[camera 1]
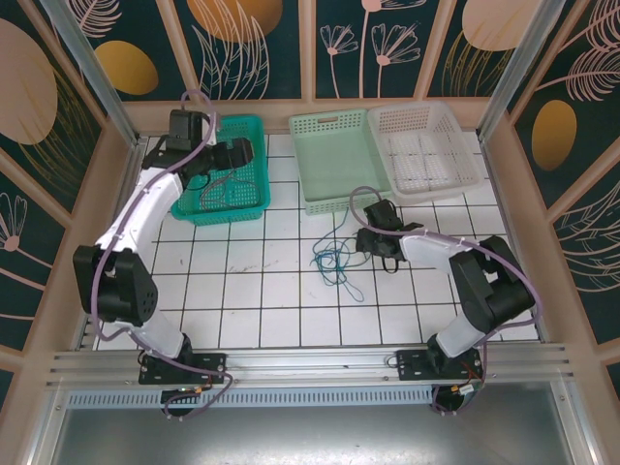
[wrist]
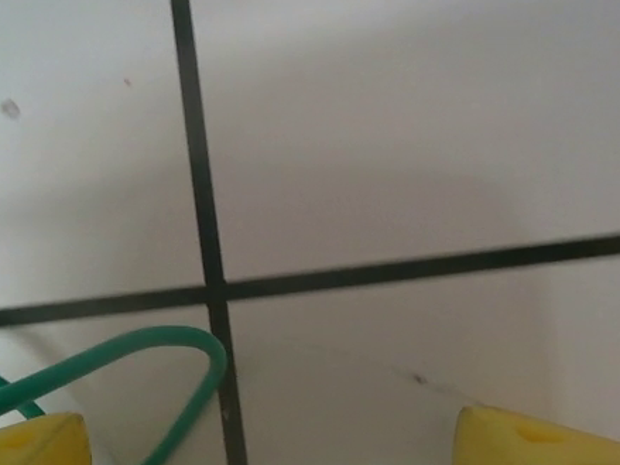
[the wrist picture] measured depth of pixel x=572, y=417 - 0.102 m
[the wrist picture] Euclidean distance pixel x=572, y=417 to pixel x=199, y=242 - 0.074 m
